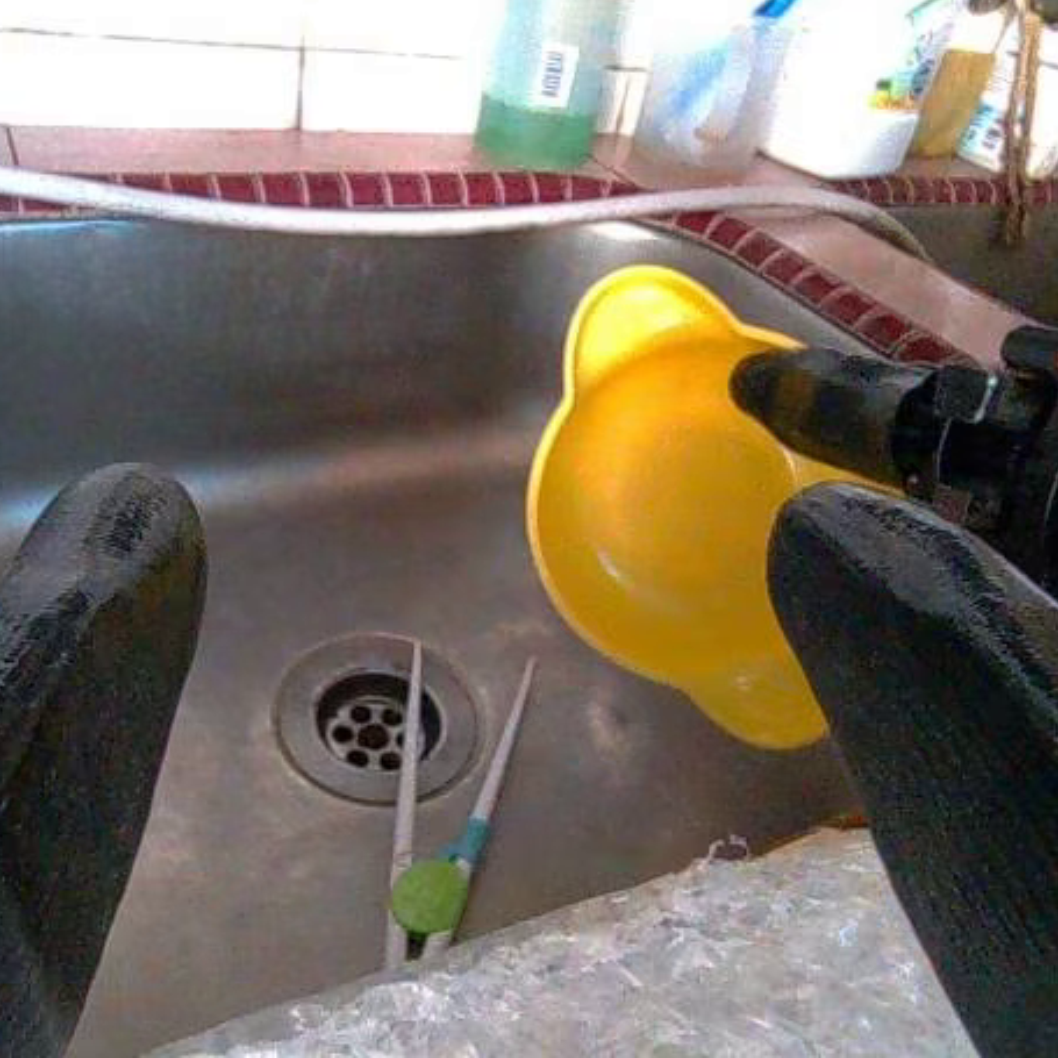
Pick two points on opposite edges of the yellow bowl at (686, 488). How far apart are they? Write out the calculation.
Physical size ≈ 11.7 cm
Edge pixels: (670, 685), (703, 289)
Apparent size = sqrt((703 - 670)^2 + (685 - 289)^2) = 397 px
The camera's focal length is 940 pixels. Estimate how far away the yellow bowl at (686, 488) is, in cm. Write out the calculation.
Distance = focal length * physical size / apparent size = 940 * 11.7 / 397 = 27.7 cm
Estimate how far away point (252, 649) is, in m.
0.42
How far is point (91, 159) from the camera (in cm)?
39.2
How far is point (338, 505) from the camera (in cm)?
48.0
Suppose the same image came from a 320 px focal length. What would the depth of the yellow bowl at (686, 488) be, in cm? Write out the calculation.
Distance = focal length * physical size / apparent size = 320 * 11.7 / 397 = 9.4 cm
